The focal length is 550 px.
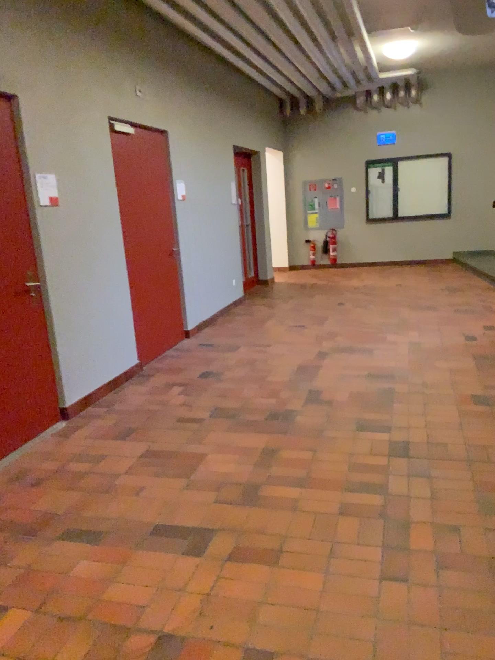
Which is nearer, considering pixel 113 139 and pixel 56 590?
pixel 56 590

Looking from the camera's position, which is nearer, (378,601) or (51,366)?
(378,601)

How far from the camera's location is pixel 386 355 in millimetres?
4754

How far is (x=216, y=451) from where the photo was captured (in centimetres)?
321

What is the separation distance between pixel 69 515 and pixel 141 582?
26.5 inches

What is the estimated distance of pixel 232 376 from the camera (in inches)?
178

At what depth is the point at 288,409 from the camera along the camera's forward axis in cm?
375

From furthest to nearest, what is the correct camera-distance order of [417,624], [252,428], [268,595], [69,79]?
[69,79] → [252,428] → [268,595] → [417,624]

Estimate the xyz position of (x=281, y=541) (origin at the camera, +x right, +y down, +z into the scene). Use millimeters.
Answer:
(146, 922, 2307)

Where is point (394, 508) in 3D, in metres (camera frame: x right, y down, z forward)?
(0.67, 0.84, 2.49)

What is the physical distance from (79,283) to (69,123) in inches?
46.1

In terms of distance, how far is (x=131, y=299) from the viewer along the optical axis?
497 centimetres

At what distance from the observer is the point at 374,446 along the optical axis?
312 centimetres

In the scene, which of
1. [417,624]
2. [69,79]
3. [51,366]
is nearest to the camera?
[417,624]

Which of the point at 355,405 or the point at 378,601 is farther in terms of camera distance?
the point at 355,405

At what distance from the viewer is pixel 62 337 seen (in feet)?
12.7

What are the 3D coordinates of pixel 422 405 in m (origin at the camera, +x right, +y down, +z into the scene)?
(1.18, 0.55, 3.65)

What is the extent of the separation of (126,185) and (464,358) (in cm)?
327

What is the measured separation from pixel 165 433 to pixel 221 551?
1.35 m

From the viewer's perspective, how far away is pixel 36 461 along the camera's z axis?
10.5 feet

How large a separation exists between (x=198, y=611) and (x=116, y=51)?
14.4ft

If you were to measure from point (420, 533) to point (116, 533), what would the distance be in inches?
51.9

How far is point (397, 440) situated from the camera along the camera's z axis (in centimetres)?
316
